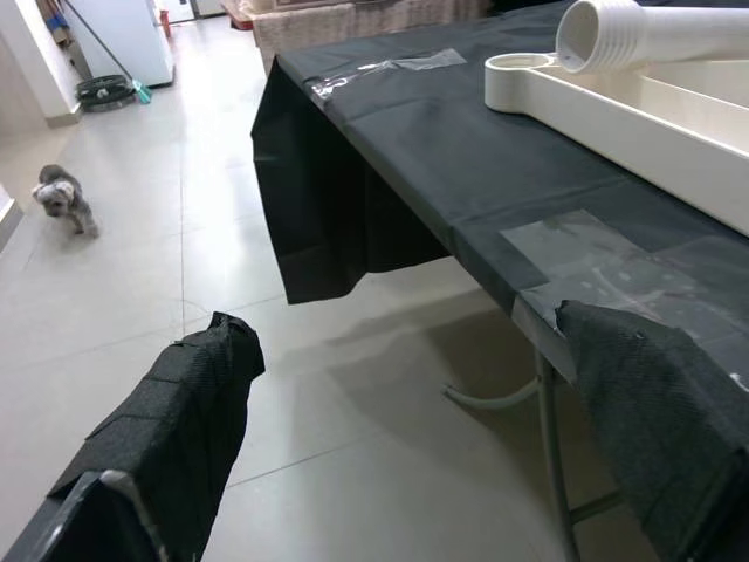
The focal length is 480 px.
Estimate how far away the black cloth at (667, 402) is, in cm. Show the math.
Real size ≈ 3.5 cm
Edges: (634, 314), (719, 537)
Apparent size = √((719 − 634)² + (537 − 314)²) = 239 px
Depth = focal length × real size ÷ apparent size = 480 × 3.5 ÷ 239 = 7.0 cm
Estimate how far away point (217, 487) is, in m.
0.082
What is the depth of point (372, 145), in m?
0.392
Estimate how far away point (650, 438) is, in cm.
7.5
